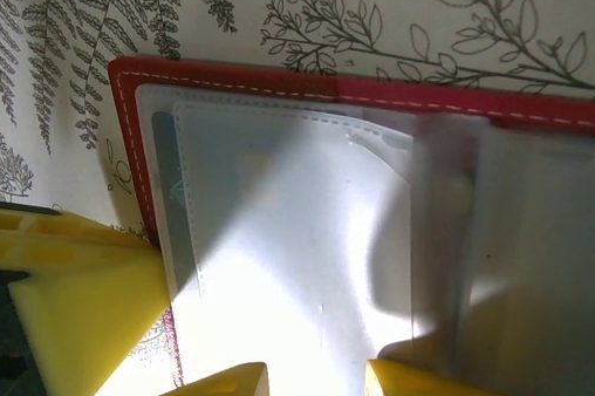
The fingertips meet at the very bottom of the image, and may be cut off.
In this wrist-cam shot, is the leaf at x=418, y=36 on the left or the right side of the fingers?
Answer:
From what I can see, right.
In the picture from the camera on the wrist, what's the up/down difference between the leaf at x=418, y=36 and the gripper's direction line? (Unit: cm)
Answer:
6.6 cm up relative to the gripper axis.
From the tips of the fingers, how far forward along the approach axis is the leaf at x=418, y=36? (Unit: cm)
Answer:
Something like 0.5 cm.
